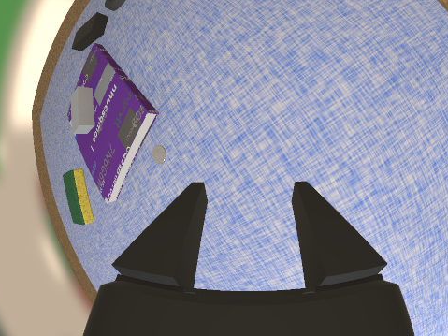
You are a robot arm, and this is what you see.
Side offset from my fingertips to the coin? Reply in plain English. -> Measured left/right from the fingertips, the coin sits 9.9 centimeters to the left.
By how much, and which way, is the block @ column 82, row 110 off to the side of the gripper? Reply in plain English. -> The TCP must translate sideways to align with the block @ column 82, row 110, by 24.2 centimeters to the left.
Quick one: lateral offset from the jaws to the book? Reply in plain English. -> Lining my fingers up with the book takes a sideways move of 17.6 centimeters to the left.
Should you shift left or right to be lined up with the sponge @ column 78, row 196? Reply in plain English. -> With the gripper as reference, the sponge @ column 78, row 196 sits to the left.
